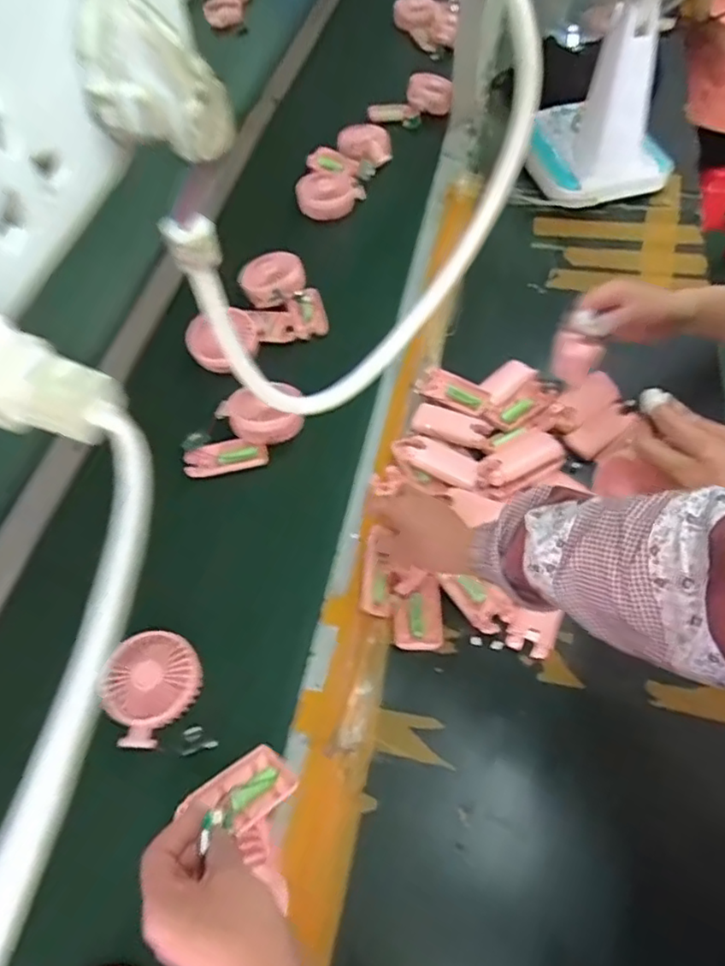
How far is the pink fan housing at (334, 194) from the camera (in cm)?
106.2
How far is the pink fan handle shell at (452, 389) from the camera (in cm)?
80.9
